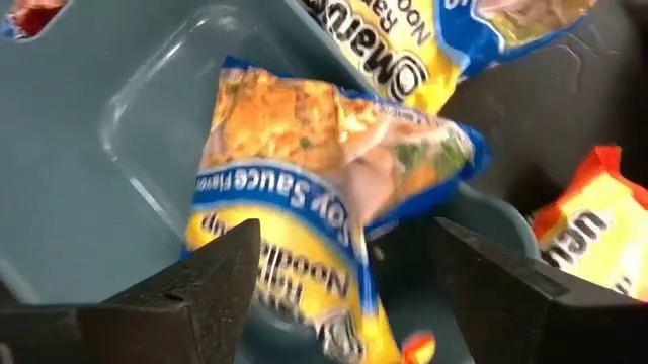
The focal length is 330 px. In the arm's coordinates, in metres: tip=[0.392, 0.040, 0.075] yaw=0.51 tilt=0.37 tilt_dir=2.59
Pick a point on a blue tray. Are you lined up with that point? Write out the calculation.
Blue tray: pixel (123, 152)
Spot straight below the gripper: (353, 236)
Gap right in the picture ≈ -0.136 m
Gap up in the picture ≈ 0.031 m
Picture right, in the arm's axes = (cos(yaw), sin(yaw)) = (cos(0.51), sin(0.51)) = (0.873, 0.488)
Picture up, in the arm's axes = (-sin(yaw), cos(yaw)) = (-0.488, 0.873)
Move = gap right * picture right + gap up * picture up = -0.136 * (0.873, 0.488) + 0.031 * (-0.488, 0.873) = (-0.134, -0.039) m
Goal = tip + move = (0.392, 0.040) + (-0.134, -0.039) = (0.258, 0.001) m
Length of the move = sqrt((-0.134)^2 + (-0.039)^2) = 0.140 m
Lined up (within 0.02 m)? 0.140 >= 0.02, so no
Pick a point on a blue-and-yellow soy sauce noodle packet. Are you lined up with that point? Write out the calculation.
Blue-and-yellow soy sauce noodle packet: pixel (324, 192)
Spot straight below the gripper: (353, 236)
Gap right in the picture ≈ -0.011 m
Gap up in the picture ≈ 0.014 m
Picture right, in the arm's axes = (cos(yaw), sin(yaw)) = (cos(0.51), sin(0.51)) = (0.873, 0.488)
Picture up, in the arm's axes = (-sin(yaw), cos(yaw)) = (-0.488, 0.873)
Move = gap right * picture right + gap up * picture up = -0.011 * (0.873, 0.488) + 0.014 * (-0.488, 0.873) = (-0.016, 0.007) m
Goal = tip + move = (0.392, 0.040) + (-0.016, 0.007) = (0.376, 0.047) m
Length of the move = sqrt((-0.016)^2 + 0.007^2) = 0.017 m
Lined up (within 0.02 m)? 0.017 < 0.02, so yes
